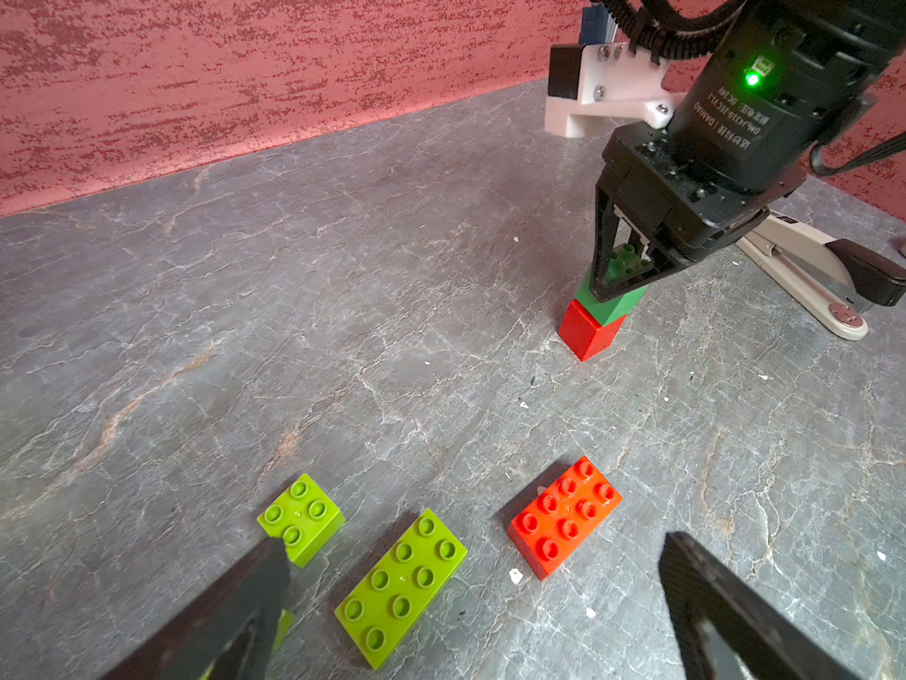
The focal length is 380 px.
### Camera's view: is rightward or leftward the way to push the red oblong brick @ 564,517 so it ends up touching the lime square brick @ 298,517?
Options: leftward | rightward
leftward

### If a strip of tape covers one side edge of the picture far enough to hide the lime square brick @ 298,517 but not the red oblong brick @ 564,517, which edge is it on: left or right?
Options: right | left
left

